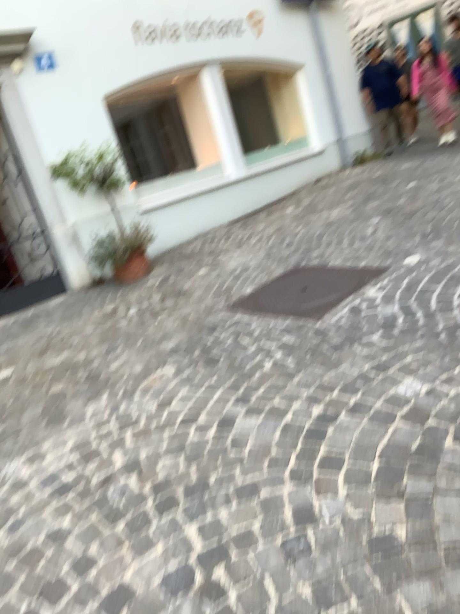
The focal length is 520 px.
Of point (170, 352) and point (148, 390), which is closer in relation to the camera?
point (148, 390)

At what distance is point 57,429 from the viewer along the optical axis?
2600mm

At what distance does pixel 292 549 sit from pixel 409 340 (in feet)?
4.26

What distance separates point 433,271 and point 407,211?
1.68m

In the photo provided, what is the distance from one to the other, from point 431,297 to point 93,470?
6.39 feet

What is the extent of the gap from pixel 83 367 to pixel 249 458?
5.52 feet

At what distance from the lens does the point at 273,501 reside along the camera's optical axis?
1736 millimetres

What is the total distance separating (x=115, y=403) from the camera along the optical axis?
8.94ft

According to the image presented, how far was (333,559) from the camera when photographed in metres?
1.47

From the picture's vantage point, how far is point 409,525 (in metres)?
1.51

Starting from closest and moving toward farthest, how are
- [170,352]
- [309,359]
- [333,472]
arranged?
[333,472] → [309,359] → [170,352]

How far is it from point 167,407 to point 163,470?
504 mm

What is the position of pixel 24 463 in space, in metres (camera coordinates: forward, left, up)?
(2.37, 0.94, -0.74)

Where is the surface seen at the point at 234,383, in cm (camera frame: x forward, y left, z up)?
(260, -3, -42)

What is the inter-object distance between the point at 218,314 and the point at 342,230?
1759 millimetres

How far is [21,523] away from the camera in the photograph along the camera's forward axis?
1965mm

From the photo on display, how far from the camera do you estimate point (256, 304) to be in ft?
11.7

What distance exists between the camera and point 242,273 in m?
4.41

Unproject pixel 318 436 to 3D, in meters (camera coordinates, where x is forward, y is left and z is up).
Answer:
(2.01, -0.35, -0.53)

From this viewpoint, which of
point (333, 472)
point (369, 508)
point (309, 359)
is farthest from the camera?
point (309, 359)

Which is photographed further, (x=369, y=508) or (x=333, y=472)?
(x=333, y=472)

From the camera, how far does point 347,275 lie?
11.7ft
